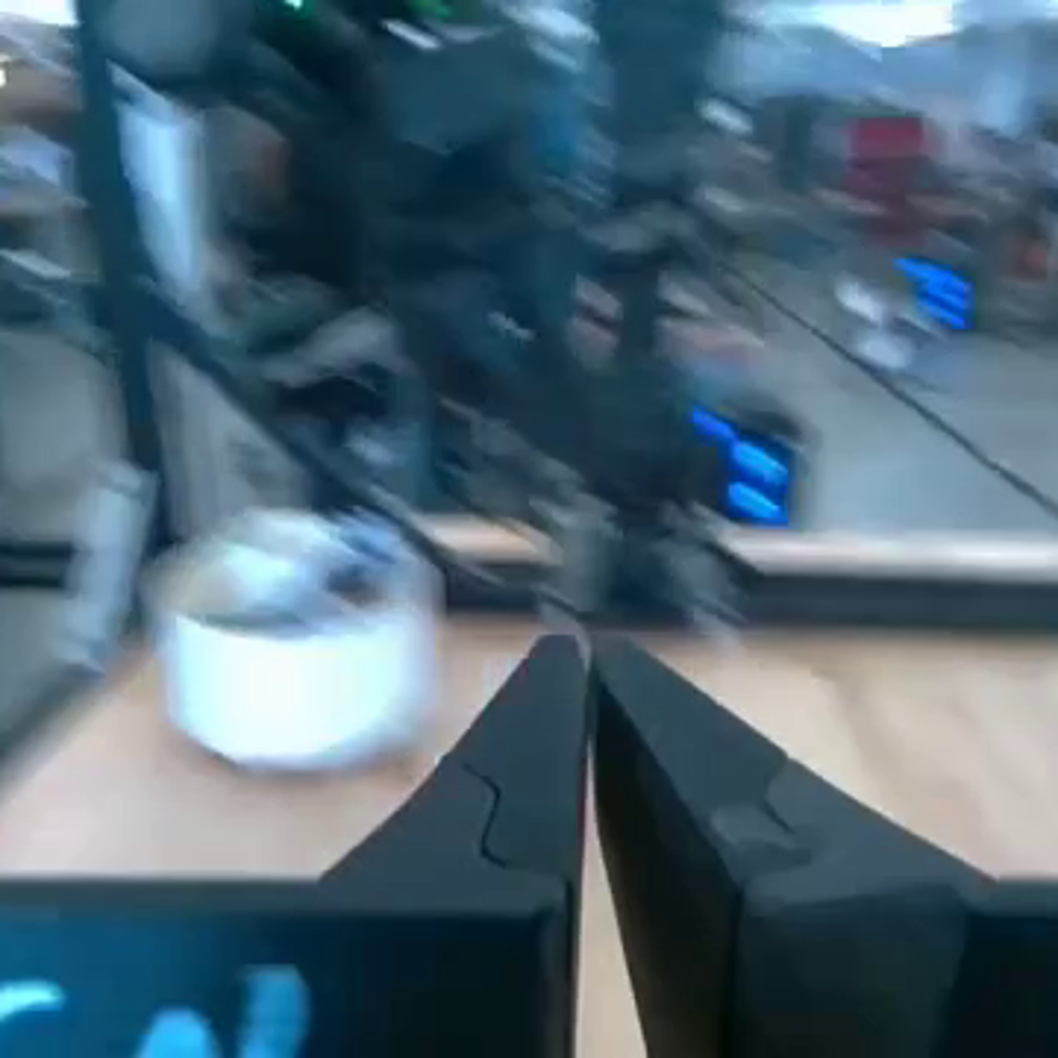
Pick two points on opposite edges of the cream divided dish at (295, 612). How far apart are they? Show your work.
Real size ≈ 15.2 cm
Opposite edges: (157, 640), (436, 640)
Size in pixels = 436 - 157 = 279 px
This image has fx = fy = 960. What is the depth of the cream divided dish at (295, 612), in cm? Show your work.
Depth = focal length · real size / size in pixels = 960 · 15.2 / 279 = 52.3 cm
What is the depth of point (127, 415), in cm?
69.5
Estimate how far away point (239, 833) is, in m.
0.49
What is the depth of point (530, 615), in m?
0.72
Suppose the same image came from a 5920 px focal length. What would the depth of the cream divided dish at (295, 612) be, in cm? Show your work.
Depth = focal length · real size / size in pixels = 5920 · 15.2 / 279 = 322.5 cm
